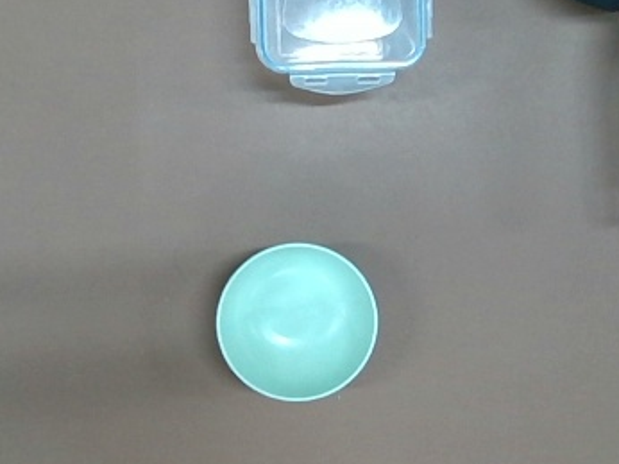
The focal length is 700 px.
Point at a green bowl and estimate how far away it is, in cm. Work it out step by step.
Position in the image: (296, 321)
Edges: (217, 323), (378, 323)
Span in the image = 378 - 217 = 161 px
Real span ≈ 13.9 cm
Distance from the camera = focal length * real span / span in the image = 700 * 13.9 / 161 = 60.4 cm
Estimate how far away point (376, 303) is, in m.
0.628
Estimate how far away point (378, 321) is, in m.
0.628
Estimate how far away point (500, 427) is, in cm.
64.3
